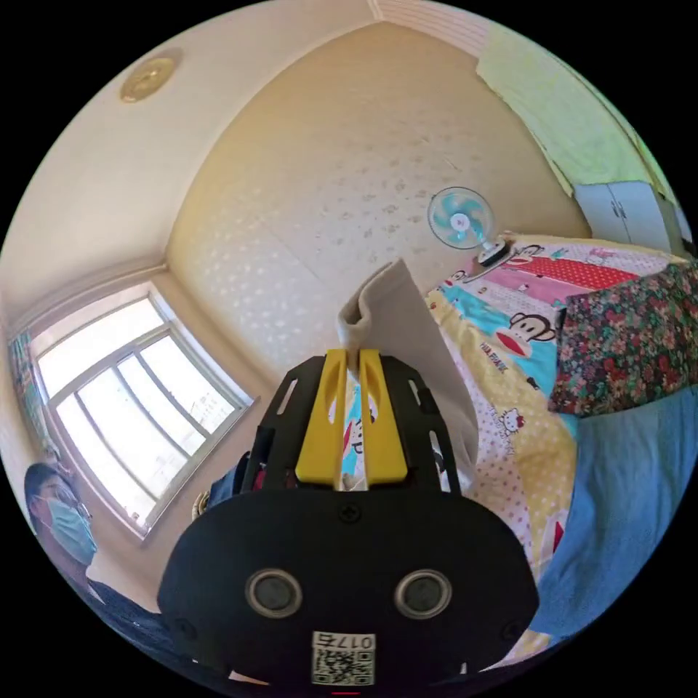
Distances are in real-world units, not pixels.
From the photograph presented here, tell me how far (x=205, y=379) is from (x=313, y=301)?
5.151ft

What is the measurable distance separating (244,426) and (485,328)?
2.182 m

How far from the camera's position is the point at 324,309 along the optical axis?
5.584 feet

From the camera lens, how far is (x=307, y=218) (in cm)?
137.0

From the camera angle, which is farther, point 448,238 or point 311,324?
point 311,324

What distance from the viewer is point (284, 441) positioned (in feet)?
0.224

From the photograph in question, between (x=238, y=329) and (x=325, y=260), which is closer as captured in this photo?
(x=325, y=260)

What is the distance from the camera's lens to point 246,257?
1634 millimetres

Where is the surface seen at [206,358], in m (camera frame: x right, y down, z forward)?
(-1.610, 0.021, 1.980)

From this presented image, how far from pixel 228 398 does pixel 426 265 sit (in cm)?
236.1

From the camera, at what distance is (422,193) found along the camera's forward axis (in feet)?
3.610

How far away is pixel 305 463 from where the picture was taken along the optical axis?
62mm

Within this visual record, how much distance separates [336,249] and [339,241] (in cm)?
6.1

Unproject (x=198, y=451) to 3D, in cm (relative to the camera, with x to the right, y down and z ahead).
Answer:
(-145.1, 91.3, 152.6)

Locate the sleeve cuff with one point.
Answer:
(378, 298)

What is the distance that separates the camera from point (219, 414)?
75.91 inches

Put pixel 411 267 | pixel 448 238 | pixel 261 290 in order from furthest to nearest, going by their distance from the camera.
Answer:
pixel 261 290 → pixel 411 267 → pixel 448 238

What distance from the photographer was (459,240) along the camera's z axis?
3.385 feet
